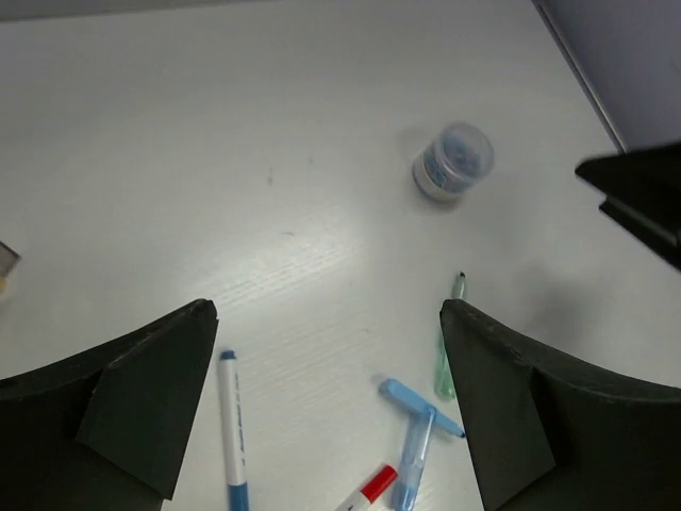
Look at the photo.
[request] quick q: the table @ column 327, row 319 farther from cam than the point at column 553, row 338? Answer yes or no.
[reply] no
[request] quick q: the point at column 375, row 98 farther from cam than the point at column 33, row 384? Answer yes or no.
[reply] yes
[request] quick q: the point at column 155, row 121 farther from cam than the point at column 29, row 426? Answer yes or no.
[reply] yes
[request] For this image, determine the depth of the point at column 70, row 190.
[reply] 0.307 m
